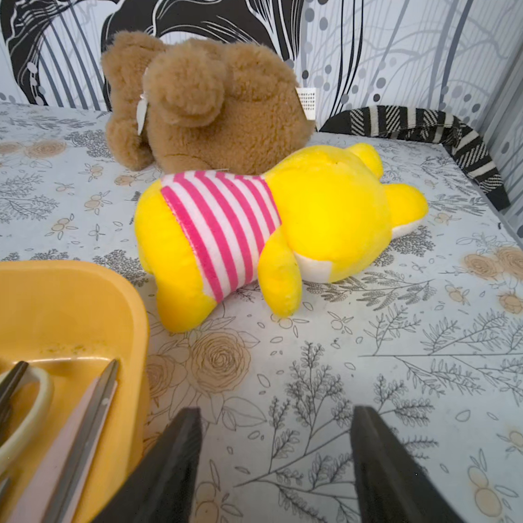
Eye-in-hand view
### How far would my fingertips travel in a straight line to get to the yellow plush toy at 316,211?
0.121 metres.

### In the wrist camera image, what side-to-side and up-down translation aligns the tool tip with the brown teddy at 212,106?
Left: 0.048 metres, up: 0.073 metres.

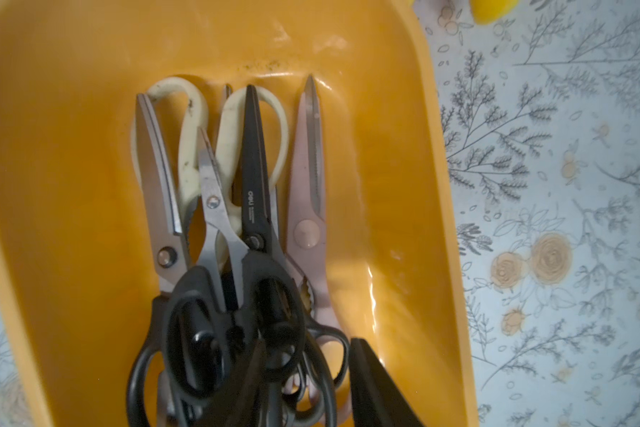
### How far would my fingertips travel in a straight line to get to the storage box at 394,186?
0.085 metres.

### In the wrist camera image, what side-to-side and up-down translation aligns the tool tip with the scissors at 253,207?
Left: 0.027 metres, up: 0.038 metres.

